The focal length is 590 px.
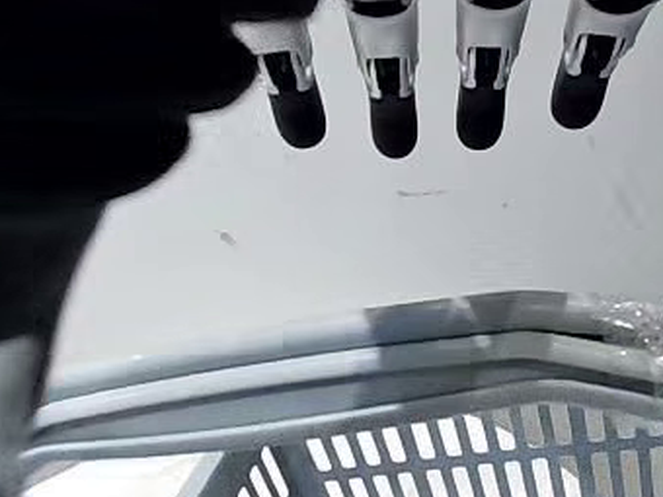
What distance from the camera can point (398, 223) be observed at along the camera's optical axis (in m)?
0.594

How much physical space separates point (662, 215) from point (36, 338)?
55.0 centimetres

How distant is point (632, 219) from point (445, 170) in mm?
180

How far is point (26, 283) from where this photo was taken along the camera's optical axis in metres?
0.077

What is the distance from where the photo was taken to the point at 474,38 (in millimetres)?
149

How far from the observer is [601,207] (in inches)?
20.64

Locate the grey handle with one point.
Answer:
(523, 345)

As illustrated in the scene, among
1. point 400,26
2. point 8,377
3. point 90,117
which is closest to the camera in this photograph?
point 90,117

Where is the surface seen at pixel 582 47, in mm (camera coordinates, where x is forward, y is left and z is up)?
(138, -62, 50)

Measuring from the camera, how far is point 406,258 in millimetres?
612

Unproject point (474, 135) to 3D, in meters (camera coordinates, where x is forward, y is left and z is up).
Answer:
(0.187, -0.047, 0.037)

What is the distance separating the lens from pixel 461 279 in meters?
0.601

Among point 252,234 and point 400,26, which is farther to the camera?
point 252,234

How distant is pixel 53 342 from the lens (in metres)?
0.098

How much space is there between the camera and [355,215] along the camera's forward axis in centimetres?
61.0

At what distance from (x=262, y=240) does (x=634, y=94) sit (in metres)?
0.403

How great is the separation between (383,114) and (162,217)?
0.558 m

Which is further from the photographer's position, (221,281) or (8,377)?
(221,281)
